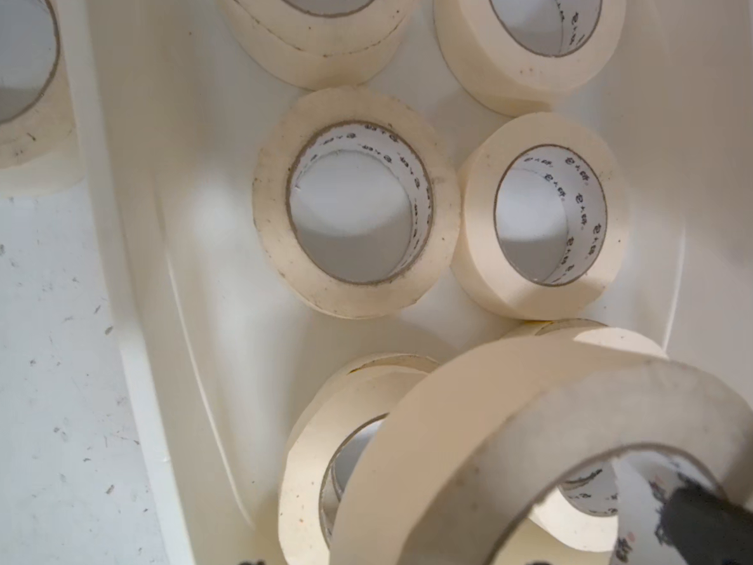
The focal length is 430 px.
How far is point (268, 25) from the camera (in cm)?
21.1
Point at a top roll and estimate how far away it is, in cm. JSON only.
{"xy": [323, 34], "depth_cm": 21.8}
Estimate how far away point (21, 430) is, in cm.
22.5
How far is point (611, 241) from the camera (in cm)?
26.9
